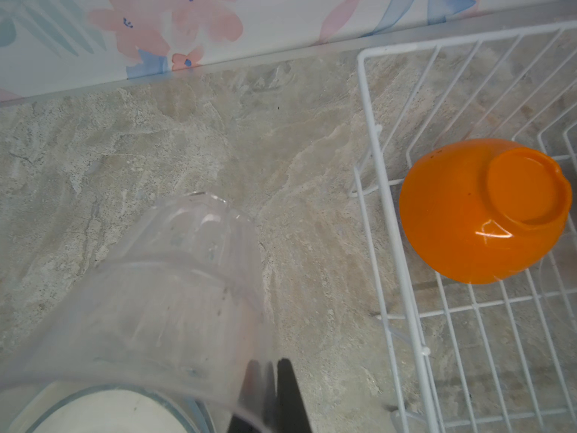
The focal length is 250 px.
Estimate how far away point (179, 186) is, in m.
0.260
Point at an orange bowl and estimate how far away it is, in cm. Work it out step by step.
Location: (485, 197)
Edges: (459, 142), (514, 273)
Size in pixels = sqrt((514 - 459)^2 + (273 - 142)^2) = 142 px
Real size: about 10.3 cm
Depth = focal length * real size / size in pixels = 250 * 10.3 / 142 = 18.1 cm
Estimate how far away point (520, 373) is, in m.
0.223
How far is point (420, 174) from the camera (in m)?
0.206
